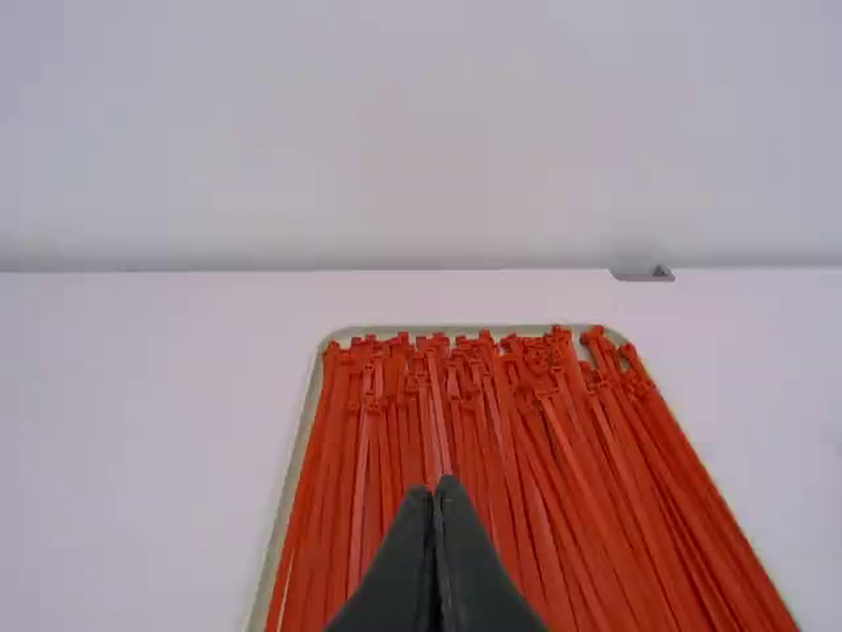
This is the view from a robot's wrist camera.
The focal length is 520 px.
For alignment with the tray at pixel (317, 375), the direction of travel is left.
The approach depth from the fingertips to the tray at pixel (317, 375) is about 272 mm.
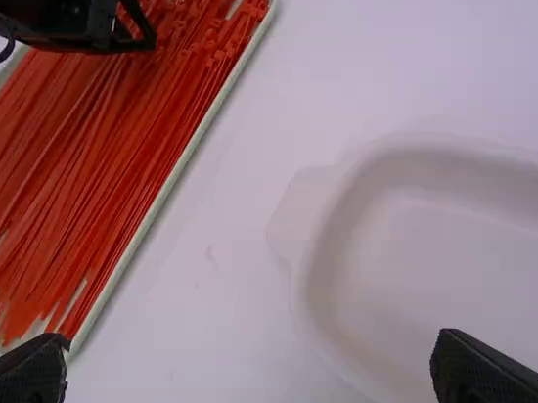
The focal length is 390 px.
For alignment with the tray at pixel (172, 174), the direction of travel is left.
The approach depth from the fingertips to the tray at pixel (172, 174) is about 203 mm.
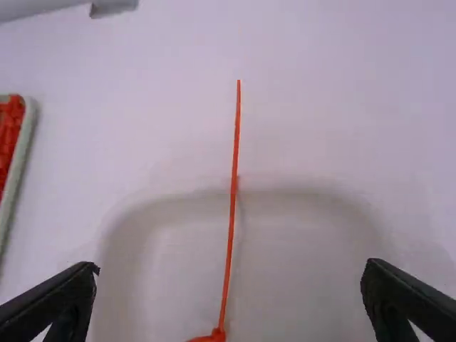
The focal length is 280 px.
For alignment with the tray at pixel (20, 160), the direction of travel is left.
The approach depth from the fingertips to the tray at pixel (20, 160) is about 180 mm.
